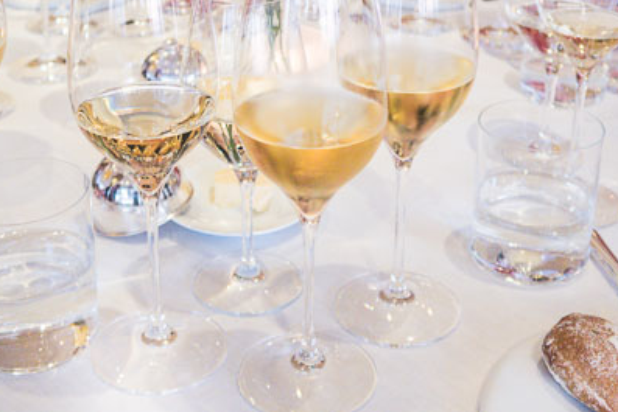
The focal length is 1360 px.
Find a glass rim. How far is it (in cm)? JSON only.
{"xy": [16, 164], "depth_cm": 81.0}
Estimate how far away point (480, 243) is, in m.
0.866
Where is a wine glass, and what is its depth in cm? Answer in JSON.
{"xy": [147, 131], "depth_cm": 76.6}
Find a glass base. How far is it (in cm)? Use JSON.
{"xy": [158, 358], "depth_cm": 76.7}
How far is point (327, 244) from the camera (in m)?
0.878
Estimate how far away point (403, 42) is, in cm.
81.7
